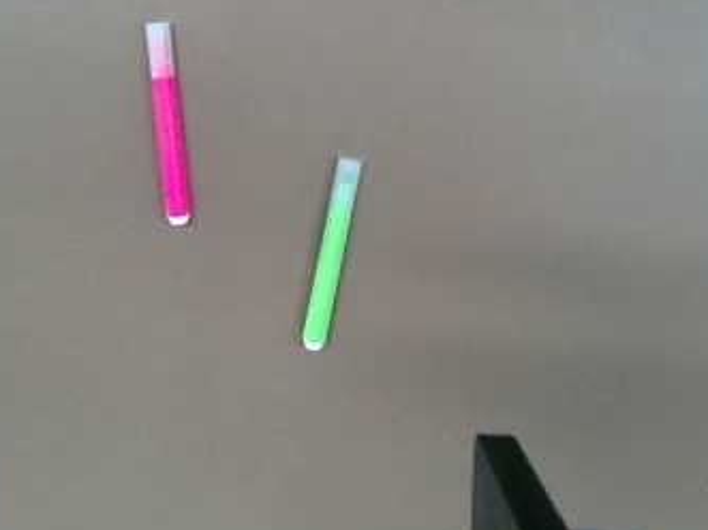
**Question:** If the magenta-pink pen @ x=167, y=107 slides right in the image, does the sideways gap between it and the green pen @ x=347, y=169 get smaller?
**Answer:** yes

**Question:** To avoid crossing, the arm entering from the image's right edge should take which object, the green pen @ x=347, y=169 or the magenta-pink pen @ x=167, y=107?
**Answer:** the green pen

